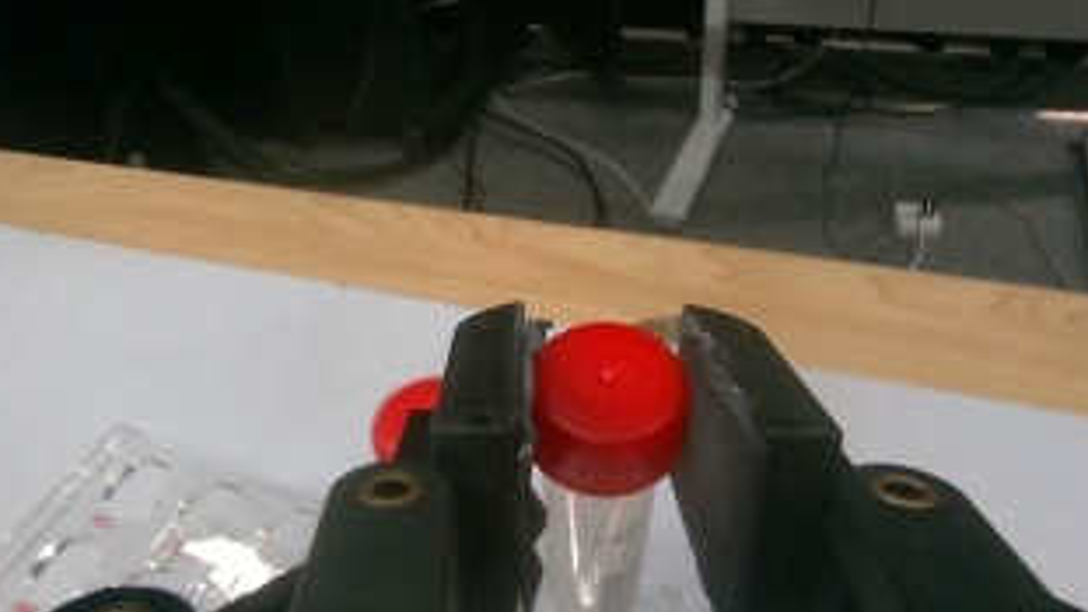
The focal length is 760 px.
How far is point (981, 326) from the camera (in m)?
0.331
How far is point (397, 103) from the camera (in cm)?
154.0
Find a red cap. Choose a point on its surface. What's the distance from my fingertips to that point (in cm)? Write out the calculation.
Where the fingertips would meet: pixel (587, 374), depth ≈ 11.2 cm
Red cap: pixel (606, 372), depth ≈ 8.2 cm
Forward = object depth - fingertip depth = 8.2 - 11.2 = -3.0 cm
Right of the fingertips ≈ 0.0 cm
Down from the fingertips ≈ -0.2 cm
Total distance = √(forward² + right² + down²) = √((-3.0)² + 0.0² + (-0.2)²) = 3.0 cm
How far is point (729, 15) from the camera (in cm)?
151.7
